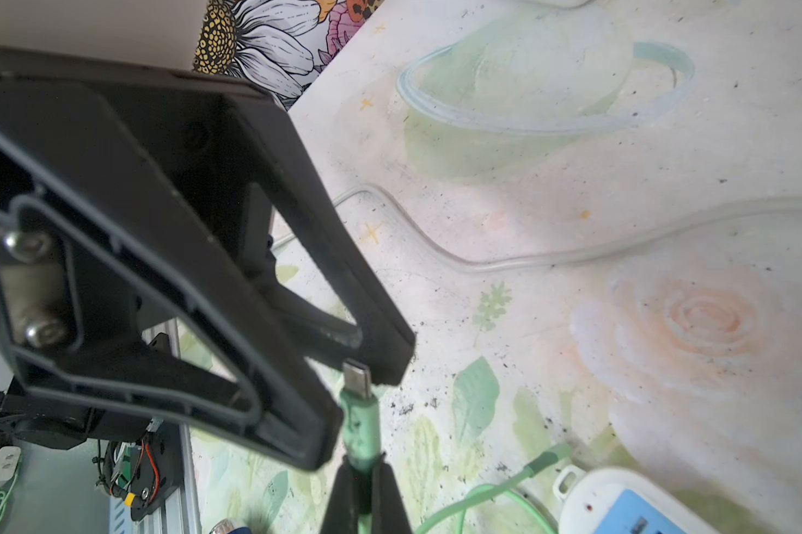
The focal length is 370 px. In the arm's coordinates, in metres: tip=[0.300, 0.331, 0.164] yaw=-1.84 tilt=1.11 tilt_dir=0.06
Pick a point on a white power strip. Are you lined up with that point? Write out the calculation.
White power strip: pixel (631, 533)
Going straight down, the gripper lands at: (368, 479)
Gap right in the picture ≈ 0.051 m
Gap up in the picture ≈ -0.014 m
Picture right, in the arm's axes = (cos(yaw), sin(yaw)) = (cos(-1.84), sin(-1.84)) = (-0.266, -0.964)
Picture up, in the arm's axes = (-sin(yaw), cos(yaw)) = (0.964, -0.266)
Move = gap right × picture right + gap up × picture up = 0.051 × (-0.266, -0.964) + (-0.014) × (0.964, -0.266) = (-0.027, -0.045) m
Goal = tip + move = (0.300, 0.331) + (-0.027, -0.045) = (0.273, 0.286) m
Length of the move = √((-0.027)² + (-0.045)²) = 0.052 m
Lined up (within 0.02 m)? 0.052 ≥ 0.02, so no
